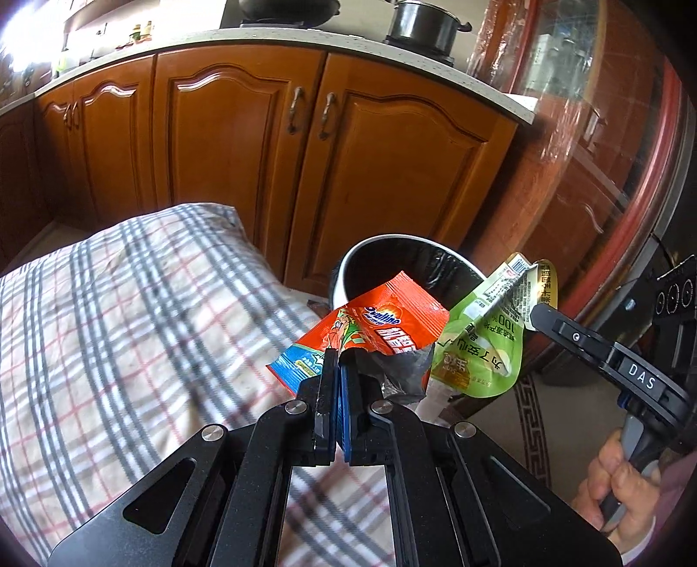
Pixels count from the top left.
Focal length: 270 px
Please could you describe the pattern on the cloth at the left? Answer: The cloth has a plaid pattern of crossing dark and pinkish lines on a pale background.
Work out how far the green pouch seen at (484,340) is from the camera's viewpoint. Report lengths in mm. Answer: Somewhere near 143 mm.
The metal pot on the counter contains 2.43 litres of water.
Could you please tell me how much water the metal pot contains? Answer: The metal pot contains 2.43 litres of water.
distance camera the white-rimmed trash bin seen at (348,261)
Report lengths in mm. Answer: The white-rimmed trash bin seen at (348,261) sits about 269 mm away.
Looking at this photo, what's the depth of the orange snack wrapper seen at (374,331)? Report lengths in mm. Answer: Its depth is about 120 mm.
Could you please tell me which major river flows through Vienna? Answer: The Danube
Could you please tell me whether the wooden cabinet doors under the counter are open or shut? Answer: The wooden cabinet doors are shut.
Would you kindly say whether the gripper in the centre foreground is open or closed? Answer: Closed, with its fingertips together
